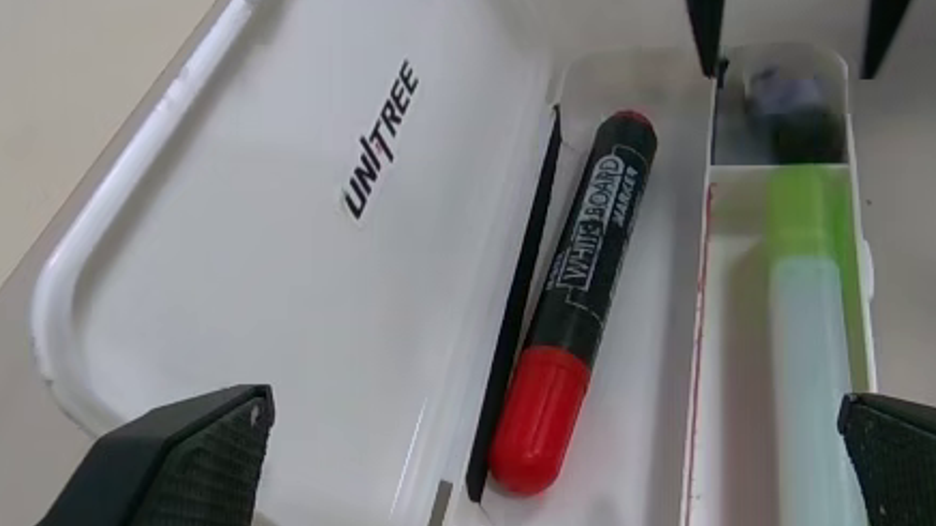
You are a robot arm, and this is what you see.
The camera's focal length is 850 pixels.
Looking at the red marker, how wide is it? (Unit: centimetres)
1.6 centimeters

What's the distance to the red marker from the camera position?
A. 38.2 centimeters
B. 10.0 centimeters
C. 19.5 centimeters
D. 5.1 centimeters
C.

